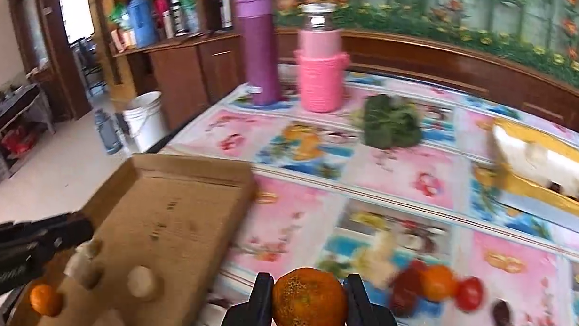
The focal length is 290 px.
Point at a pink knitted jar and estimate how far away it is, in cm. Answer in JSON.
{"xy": [319, 77], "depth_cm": 43.2}
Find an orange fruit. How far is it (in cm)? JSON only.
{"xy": [308, 296], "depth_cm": 10.5}
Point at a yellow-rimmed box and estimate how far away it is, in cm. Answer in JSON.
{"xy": [530, 160], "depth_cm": 36.1}
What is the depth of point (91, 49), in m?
2.84
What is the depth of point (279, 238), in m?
0.29
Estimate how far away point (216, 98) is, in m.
1.51
